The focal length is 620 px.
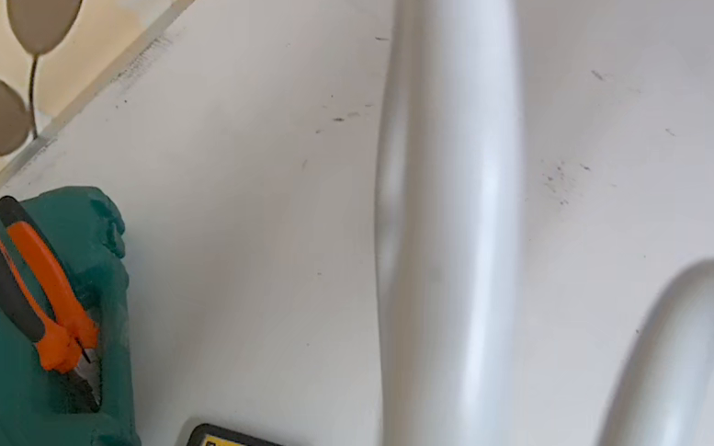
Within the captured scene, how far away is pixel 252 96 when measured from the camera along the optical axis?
558 mm

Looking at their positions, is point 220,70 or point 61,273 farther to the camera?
point 220,70

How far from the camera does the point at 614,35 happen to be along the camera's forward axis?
1.839 ft

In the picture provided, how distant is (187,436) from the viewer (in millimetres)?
403

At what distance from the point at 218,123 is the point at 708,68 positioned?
425mm

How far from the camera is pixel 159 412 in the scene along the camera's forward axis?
1.357 feet

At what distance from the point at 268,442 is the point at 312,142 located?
0.242 m

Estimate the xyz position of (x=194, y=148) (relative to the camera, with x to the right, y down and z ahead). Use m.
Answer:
(-0.140, -0.059, 0.531)

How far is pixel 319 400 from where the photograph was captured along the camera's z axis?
41.0 centimetres

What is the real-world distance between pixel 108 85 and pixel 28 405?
12.26 inches

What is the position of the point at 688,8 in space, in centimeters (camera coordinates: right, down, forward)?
(30.2, -18.2, 57.1)

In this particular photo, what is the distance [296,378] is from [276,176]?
165mm

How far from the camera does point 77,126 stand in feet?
1.811

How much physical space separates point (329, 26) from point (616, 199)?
0.302 m

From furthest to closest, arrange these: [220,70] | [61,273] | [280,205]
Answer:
[220,70] → [280,205] → [61,273]

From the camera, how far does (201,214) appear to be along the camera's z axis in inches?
19.47

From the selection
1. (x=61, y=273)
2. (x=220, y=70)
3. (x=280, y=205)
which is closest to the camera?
(x=61, y=273)

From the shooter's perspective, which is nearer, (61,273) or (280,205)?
(61,273)

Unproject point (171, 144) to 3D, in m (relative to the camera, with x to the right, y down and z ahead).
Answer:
(-0.161, -0.063, 0.534)

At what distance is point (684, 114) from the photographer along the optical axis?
510 millimetres

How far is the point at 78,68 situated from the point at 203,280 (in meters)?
0.261

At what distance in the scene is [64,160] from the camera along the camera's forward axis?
53.4cm
